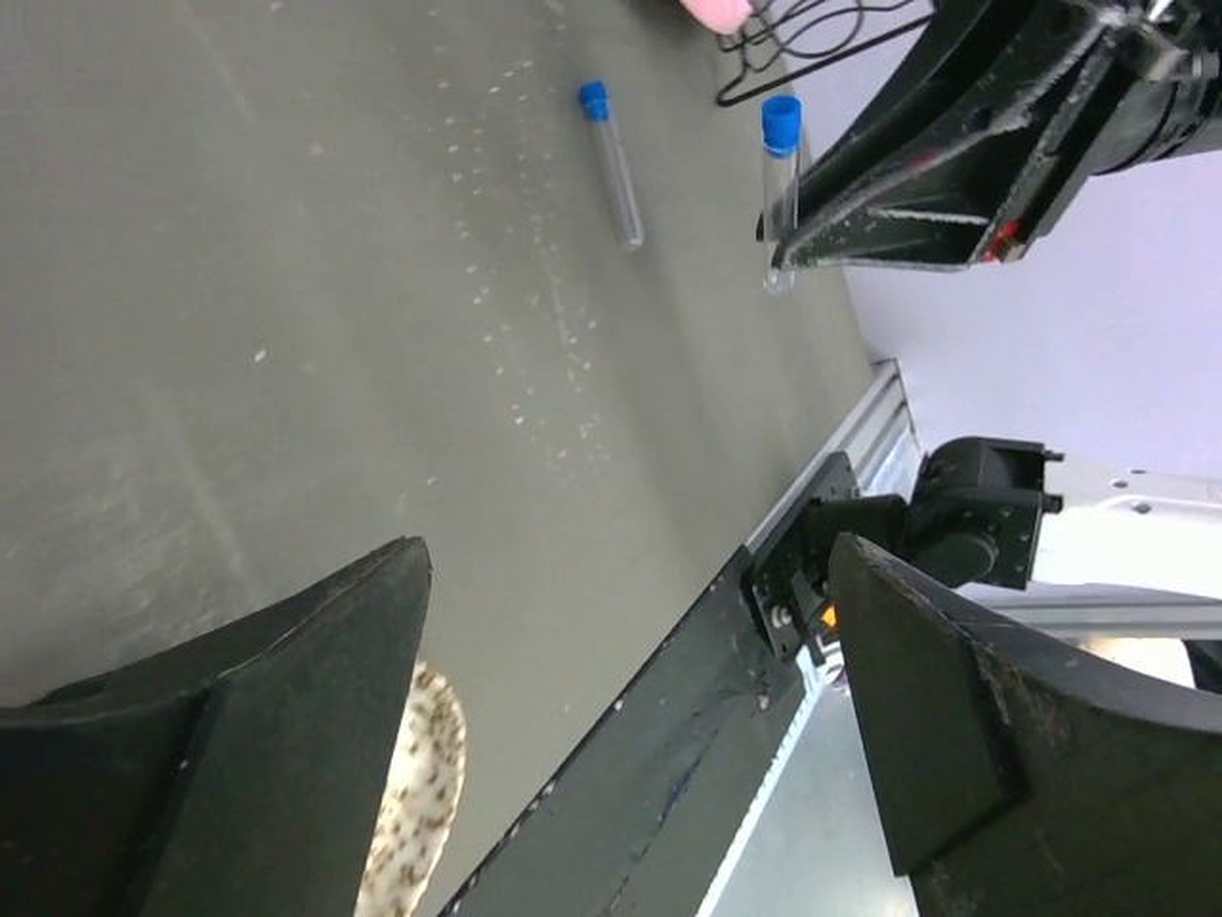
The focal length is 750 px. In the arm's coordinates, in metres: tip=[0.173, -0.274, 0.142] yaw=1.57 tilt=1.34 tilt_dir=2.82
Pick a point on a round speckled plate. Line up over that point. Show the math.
Round speckled plate: at (422, 793)
Spot straight below the gripper: (291, 602)
Gap right in the picture ≈ 0.049 m
Gap up in the picture ≈ -0.057 m
Picture right, in the arm's axes = (cos(yaw), sin(yaw)) = (cos(1.57), sin(1.57)) = (0.001, 1.000)
Picture up, in the arm's axes = (-sin(yaw), cos(yaw)) = (-1.000, 0.001)
Move = gap right × picture right + gap up × picture up = 0.049 × (0.001, 1.000) + (-0.057) × (-1.000, 0.001) = (0.057, 0.049) m
Goal = tip + move = (0.173, -0.274) + (0.057, 0.049) = (0.230, -0.225) m
Length of the move = √(0.057² + 0.049²) = 0.075 m
Already lined up (within 0.02 m)? 0.075 ≥ 0.02, so no
